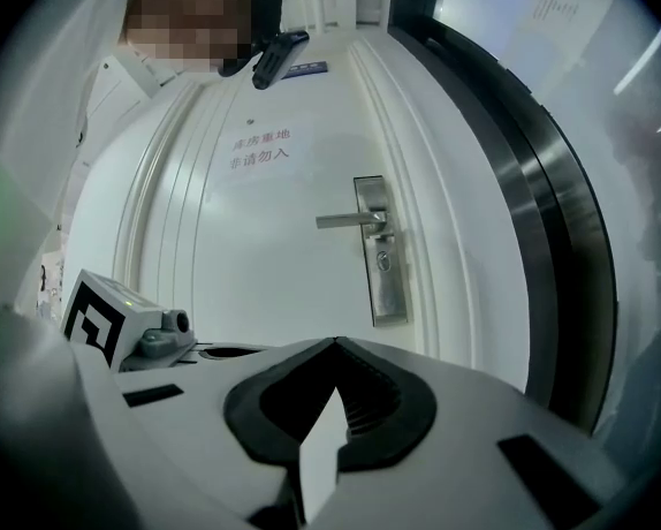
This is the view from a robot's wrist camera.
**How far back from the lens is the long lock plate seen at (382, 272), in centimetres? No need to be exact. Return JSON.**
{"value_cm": 34}

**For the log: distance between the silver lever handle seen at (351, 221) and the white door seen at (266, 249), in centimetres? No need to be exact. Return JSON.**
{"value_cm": 20}

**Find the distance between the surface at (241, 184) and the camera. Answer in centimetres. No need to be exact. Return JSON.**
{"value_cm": 41}

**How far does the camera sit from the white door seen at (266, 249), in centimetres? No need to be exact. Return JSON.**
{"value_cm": 38}

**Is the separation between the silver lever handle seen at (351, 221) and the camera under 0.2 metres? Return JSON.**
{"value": false}

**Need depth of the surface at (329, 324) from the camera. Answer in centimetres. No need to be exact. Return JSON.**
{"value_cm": 34}

